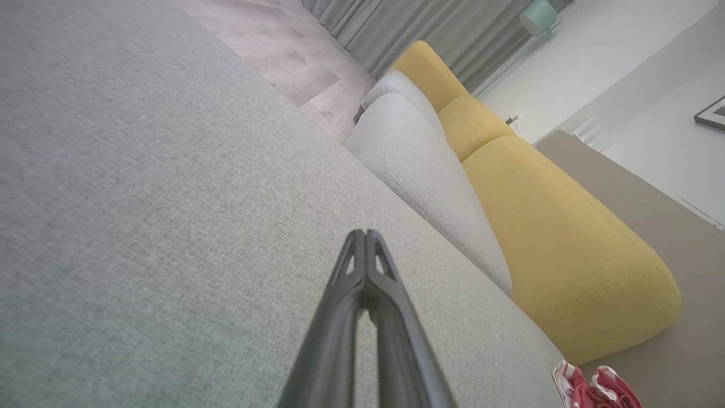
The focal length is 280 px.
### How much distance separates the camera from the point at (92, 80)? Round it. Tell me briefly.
Measured from the camera, the point at (92, 80) is 0.17 m away.

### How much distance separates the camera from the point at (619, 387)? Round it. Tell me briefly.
Measured from the camera, the point at (619, 387) is 0.36 m away.

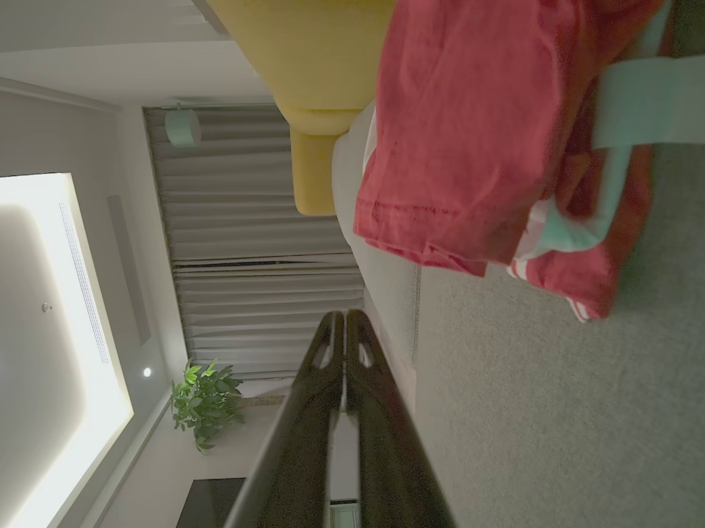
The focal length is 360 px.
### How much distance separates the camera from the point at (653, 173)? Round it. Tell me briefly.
Measured from the camera, the point at (653, 173) is 0.13 m away.

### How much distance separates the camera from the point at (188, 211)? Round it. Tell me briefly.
Measured from the camera, the point at (188, 211) is 3.65 m away.

